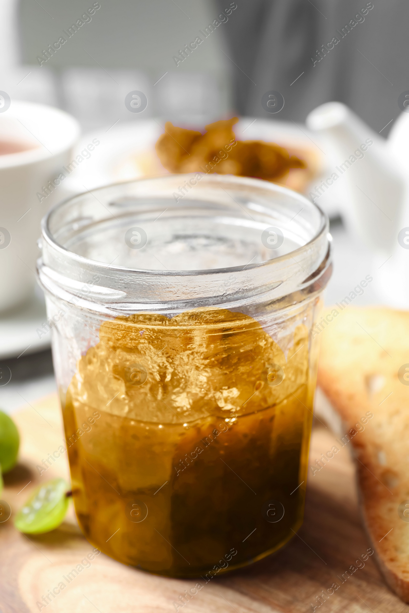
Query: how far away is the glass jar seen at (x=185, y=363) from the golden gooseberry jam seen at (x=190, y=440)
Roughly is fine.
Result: about 2 cm
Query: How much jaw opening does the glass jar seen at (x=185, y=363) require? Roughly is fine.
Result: about 7 cm
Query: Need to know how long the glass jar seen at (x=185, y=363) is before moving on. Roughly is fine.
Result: about 11 cm
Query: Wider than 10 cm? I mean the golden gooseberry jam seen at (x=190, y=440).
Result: nope
